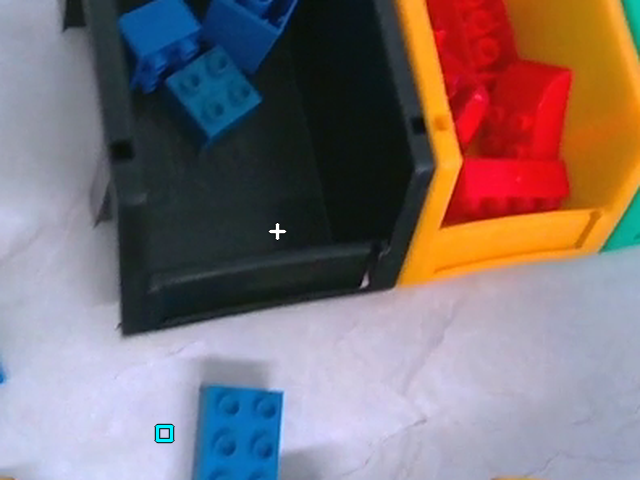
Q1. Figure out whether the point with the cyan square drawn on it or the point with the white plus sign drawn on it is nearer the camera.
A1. point with the cyan square drawn on it

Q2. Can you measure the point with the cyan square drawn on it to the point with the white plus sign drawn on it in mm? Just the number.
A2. 104

